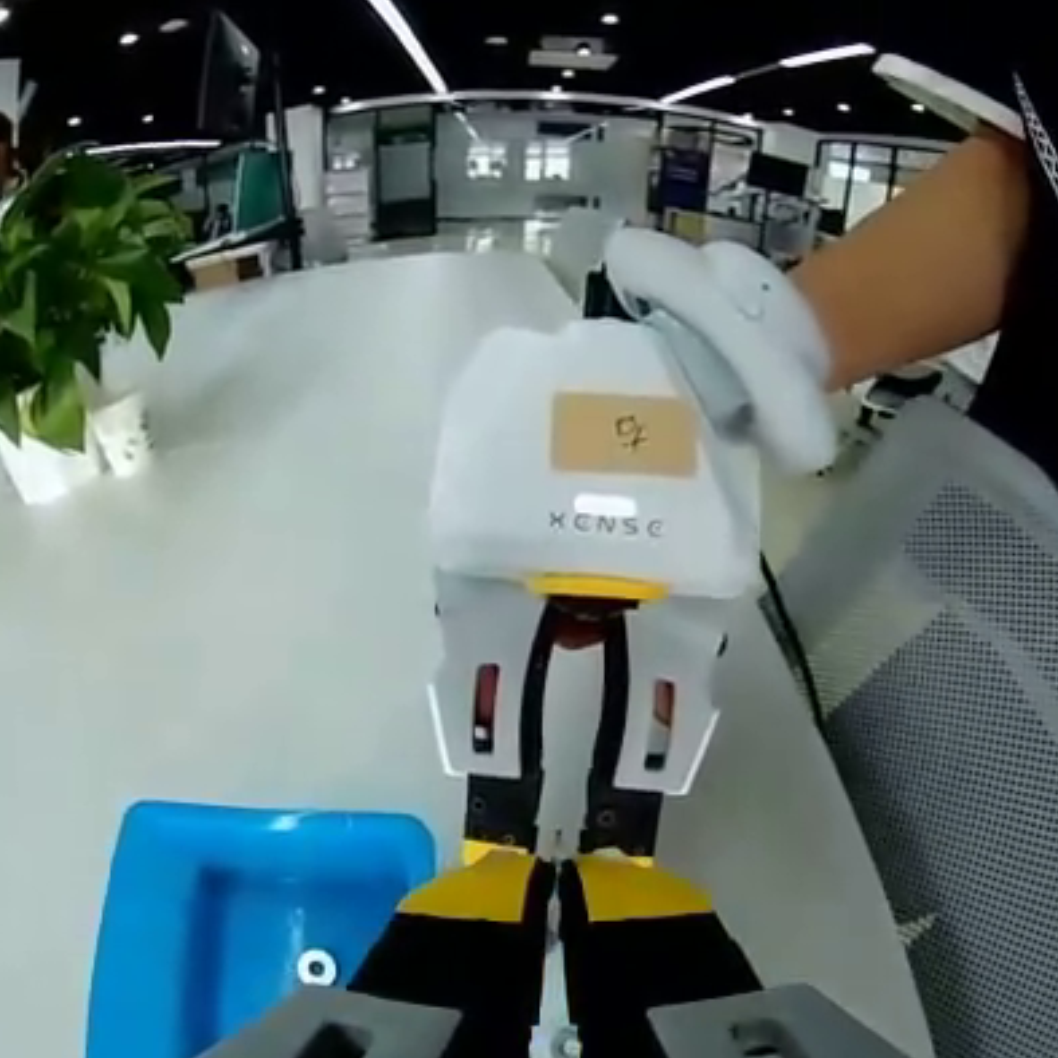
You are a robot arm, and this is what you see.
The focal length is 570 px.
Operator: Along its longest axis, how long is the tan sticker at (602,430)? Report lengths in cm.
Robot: 2.5
